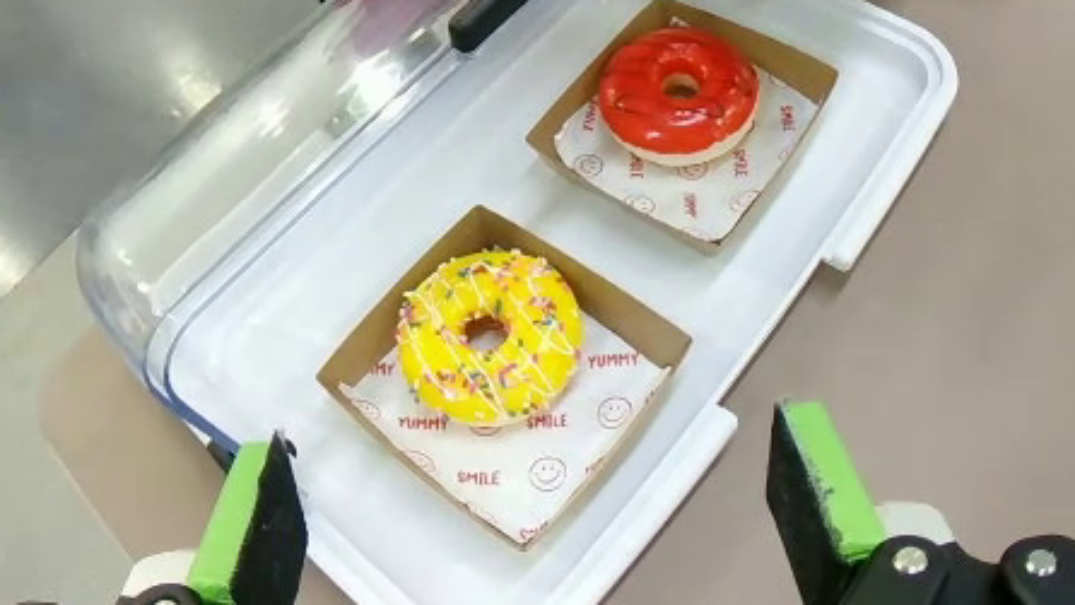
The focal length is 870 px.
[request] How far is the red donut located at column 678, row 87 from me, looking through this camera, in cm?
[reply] Approximately 50.2 cm.
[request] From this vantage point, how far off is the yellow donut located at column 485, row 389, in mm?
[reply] Approximately 413 mm.
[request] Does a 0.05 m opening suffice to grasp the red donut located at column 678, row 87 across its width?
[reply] No.
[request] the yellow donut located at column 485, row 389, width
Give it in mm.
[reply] Approximately 92 mm.
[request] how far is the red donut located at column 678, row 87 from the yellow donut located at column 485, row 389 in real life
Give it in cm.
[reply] Approximately 20.9 cm.
